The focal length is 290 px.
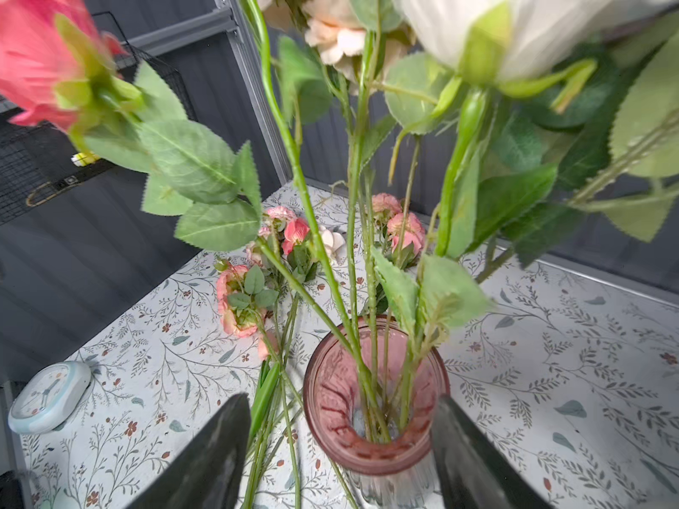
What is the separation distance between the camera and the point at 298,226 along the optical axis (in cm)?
59.6

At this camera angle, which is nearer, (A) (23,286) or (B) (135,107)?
(B) (135,107)

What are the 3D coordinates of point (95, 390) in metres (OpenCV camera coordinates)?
(-0.415, 0.216, 0.493)

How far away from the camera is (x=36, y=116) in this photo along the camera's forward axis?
156mm

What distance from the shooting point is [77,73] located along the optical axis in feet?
0.499

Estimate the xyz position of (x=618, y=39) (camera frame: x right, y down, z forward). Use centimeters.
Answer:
(10.9, -7.8, 10.9)

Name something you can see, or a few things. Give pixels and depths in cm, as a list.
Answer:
- pale clock (49, 390): 47.5 cm

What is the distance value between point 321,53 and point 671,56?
0.533 ft

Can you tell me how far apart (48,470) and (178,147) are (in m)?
0.538

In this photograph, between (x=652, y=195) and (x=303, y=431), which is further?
(x=303, y=431)

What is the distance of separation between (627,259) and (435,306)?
20.16 inches

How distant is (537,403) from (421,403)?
25.8 centimetres

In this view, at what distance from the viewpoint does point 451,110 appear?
0.106m

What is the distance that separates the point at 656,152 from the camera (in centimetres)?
10.2

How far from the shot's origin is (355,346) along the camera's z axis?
0.216 m

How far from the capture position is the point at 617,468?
301mm

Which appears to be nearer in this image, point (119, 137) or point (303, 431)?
point (119, 137)

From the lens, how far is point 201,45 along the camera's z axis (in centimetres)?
59.5
